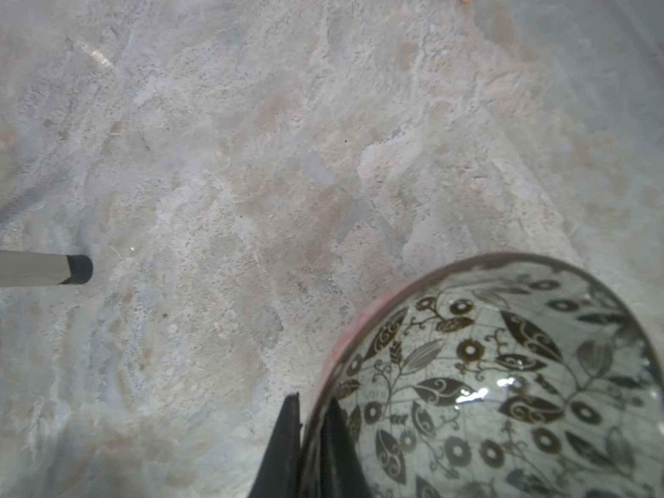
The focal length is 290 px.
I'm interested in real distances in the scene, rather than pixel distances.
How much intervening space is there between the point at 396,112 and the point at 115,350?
0.196 metres

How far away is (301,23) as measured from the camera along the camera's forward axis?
156mm

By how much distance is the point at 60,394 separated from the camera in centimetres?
15.1

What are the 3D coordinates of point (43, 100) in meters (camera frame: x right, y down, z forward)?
(-0.178, -0.086, 0.161)

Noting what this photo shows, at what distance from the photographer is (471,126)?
14.9 centimetres

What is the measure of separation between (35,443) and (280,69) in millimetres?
243

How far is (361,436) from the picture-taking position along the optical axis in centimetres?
11.5

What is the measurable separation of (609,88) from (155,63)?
23.8 centimetres

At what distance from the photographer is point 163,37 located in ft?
0.524

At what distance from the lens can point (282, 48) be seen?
0.156m

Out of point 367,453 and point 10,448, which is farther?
point 10,448

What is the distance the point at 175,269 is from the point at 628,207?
0.227 meters

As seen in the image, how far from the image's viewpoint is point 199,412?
0.147 metres

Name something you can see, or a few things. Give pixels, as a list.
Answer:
- rack leg [5,268]
- floral bowl [499,376]

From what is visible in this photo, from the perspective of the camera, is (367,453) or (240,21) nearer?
(367,453)

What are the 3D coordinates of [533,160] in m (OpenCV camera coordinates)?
(0.098, -0.040, 0.147)

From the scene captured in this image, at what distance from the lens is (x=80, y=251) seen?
0.155 m
